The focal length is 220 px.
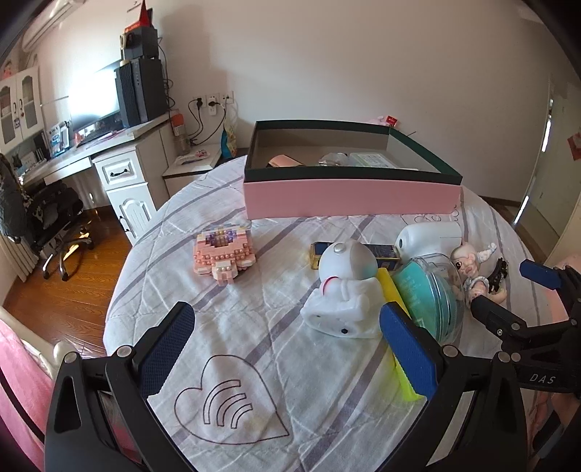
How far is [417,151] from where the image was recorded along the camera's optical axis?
1.039ft

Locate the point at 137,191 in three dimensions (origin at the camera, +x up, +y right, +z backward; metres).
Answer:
(0.236, -0.729, -0.913)

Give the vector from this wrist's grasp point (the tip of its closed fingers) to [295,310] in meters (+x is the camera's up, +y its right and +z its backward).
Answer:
(-0.017, 0.008, -0.026)

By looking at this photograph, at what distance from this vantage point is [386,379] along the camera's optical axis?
11.2 cm

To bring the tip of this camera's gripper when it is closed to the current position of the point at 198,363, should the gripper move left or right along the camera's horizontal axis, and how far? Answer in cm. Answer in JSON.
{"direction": "left", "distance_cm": 5.7}

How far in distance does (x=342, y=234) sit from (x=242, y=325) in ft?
0.434

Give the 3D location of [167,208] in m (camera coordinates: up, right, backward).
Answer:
(0.039, -0.155, -0.264)

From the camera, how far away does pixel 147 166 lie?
2.906 ft

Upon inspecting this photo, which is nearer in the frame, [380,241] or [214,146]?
[380,241]

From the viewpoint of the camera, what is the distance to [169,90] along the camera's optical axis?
1.034 metres

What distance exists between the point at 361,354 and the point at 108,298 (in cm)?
135.3

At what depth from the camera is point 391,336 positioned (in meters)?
0.092

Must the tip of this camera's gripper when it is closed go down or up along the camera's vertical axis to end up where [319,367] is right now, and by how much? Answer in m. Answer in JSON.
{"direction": "down", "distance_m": 0.046}

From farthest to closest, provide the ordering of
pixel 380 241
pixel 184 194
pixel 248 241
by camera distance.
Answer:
pixel 184 194 → pixel 380 241 → pixel 248 241

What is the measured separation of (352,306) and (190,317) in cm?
8.8

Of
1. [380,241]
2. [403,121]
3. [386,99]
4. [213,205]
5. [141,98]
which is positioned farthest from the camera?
[403,121]

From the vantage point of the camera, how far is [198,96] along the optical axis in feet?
3.607

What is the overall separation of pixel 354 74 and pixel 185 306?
4.959ft

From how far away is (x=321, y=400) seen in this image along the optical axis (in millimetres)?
106

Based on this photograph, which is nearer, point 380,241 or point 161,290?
point 161,290

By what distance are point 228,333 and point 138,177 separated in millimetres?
1038

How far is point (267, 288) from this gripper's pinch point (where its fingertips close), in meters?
0.044

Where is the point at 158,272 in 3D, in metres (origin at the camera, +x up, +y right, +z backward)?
(-0.031, -0.115, -0.179)

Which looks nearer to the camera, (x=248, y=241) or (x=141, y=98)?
(x=248, y=241)

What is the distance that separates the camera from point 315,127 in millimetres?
395

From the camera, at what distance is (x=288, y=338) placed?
5.49 inches

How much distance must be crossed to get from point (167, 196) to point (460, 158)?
89.50 inches
